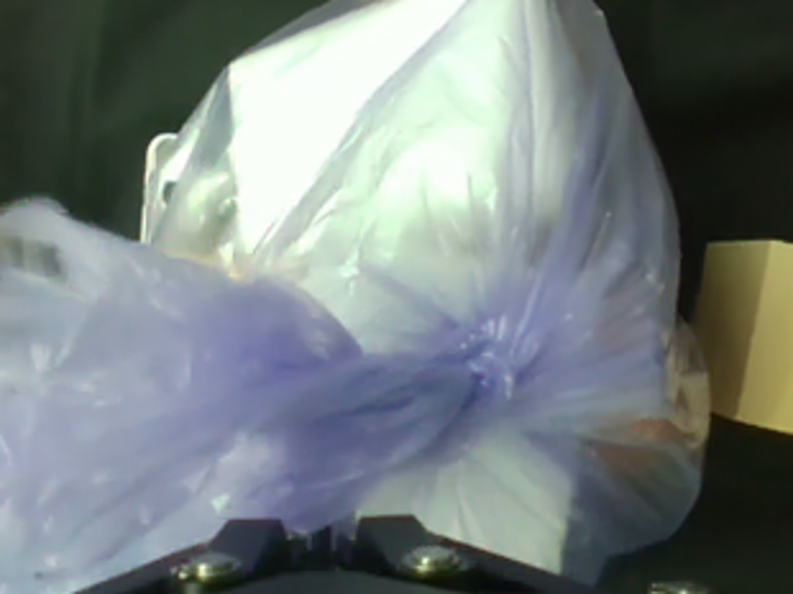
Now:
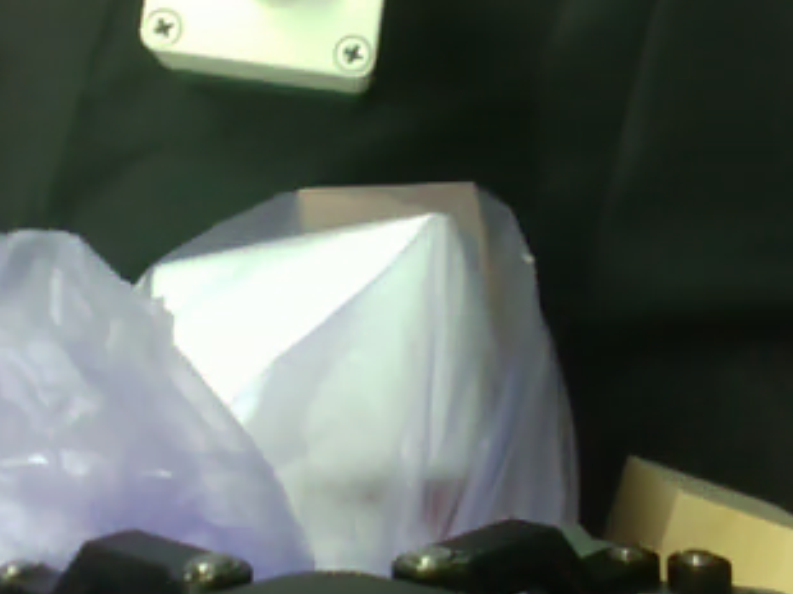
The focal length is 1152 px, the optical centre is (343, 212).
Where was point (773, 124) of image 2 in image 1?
out of view
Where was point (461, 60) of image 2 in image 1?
out of view
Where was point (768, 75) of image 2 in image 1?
out of view
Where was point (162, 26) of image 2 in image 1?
out of view
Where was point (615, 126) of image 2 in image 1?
out of view
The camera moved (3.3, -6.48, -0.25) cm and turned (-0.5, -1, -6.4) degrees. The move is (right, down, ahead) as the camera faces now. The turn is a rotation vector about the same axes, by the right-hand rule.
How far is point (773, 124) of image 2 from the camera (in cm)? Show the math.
In image 1: out of view, so can't triangulate
Depth by eye ~ 40.6 cm
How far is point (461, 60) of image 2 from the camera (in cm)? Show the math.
In image 1: out of view, so can't triangulate
Depth by eye ~ 40.8 cm
